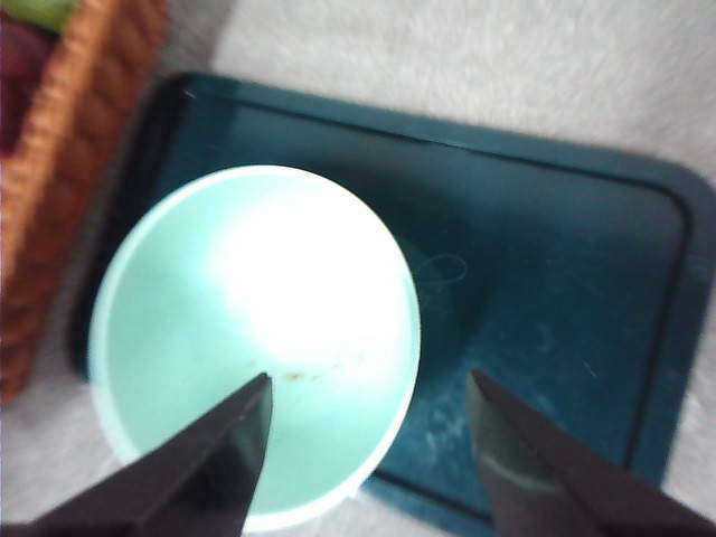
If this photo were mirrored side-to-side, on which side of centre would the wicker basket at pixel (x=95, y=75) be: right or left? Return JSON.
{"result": "right"}
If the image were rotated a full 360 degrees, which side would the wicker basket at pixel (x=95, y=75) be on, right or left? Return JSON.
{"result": "left"}
